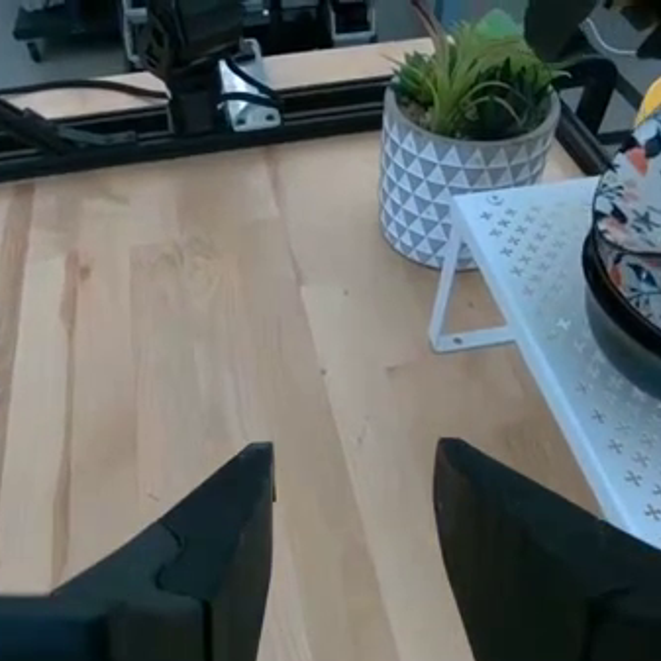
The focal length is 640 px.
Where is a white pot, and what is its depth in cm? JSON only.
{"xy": [438, 167], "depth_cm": 46.7}
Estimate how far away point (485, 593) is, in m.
0.085
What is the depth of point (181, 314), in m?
0.521
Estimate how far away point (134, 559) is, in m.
0.065
